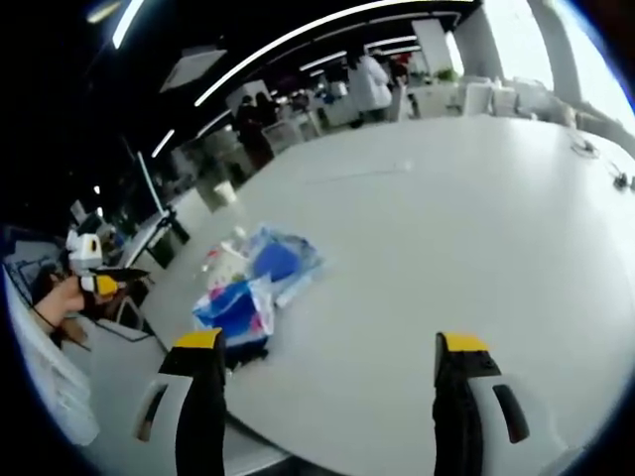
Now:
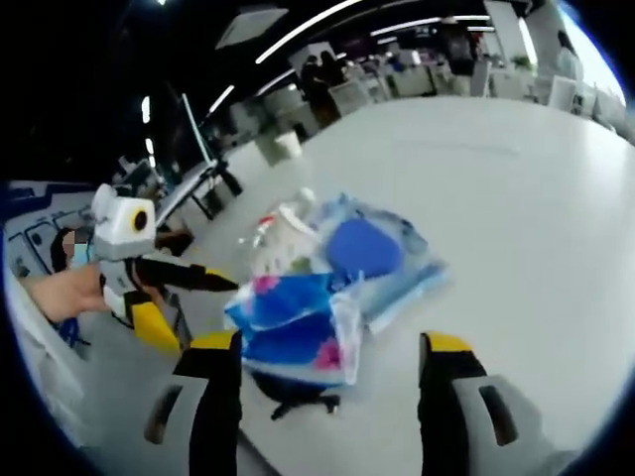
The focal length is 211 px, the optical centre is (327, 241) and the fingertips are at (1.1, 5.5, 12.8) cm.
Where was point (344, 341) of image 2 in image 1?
[260, 308]
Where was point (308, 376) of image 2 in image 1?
[245, 338]
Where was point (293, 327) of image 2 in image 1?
[233, 309]
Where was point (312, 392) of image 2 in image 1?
[249, 349]
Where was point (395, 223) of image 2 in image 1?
[297, 243]
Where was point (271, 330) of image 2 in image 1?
[220, 315]
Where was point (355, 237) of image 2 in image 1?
[272, 255]
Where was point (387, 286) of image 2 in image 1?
[289, 279]
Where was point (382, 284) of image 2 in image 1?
[287, 279]
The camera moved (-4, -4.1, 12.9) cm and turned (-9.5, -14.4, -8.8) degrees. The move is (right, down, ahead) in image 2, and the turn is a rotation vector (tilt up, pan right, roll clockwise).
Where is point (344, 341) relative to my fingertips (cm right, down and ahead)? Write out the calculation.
Same point in image 1: (260, 308)
Lens distortion: small
Without the rotation = (260, 308) rotated by (9.5, 14.4, 8.8) degrees = (310, 263)
Shift in y = 263 - 341 = -78 px
Pixels from centre = 263 - 241 = 22 px
Depth = (focal length * move down - pixels from centre * move ahead) / shift = (211 * (-4.1) - 22 * 12.9) / (-78) = (-865.1 - 283.8) / (-78) = -1148.9 / (-78) = 14.7 cm
Right of the camera ~ 1.3 cm
Down from the camera ~ 7.6 cm
Offset = (right, down, depth) - fingertips = (1.3, 7.6, 14.7) - (1.1, 5.5, 12.8) = (0.2, 2.1, 1.9) cm
Between the fingers? no
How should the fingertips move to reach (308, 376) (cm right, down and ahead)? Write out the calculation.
Same point in image 1: (245, 338)
Lens distortion: large, but it mostly cancels out here
Without the rotation = (245, 338) rotated by (9.5, 14.4, 8.8) degrees = (295, 285)
Shift in y = 285 - 376 = -91 px
Pixels from centre = 285 - 241 = 44 px
Depth = (focal length * move down - pixels from centre * move ahead) / shift = (211 * (-4.1) - 44 * 12.9) / (-91) = (-865.1 - 567.6) / (-91) = -1432.7 / (-91) = 15.7 cm
Right of the camera ~ -1.7 cm
Down from the camera ~ 11.8 cm
Offset = (right, down, depth) - fingertips = (-1.7, 11.8, 15.7) - (1.1, 5.5, 12.8) = (-2.8, 6.3, 2.9) cm
Between the fingers? no
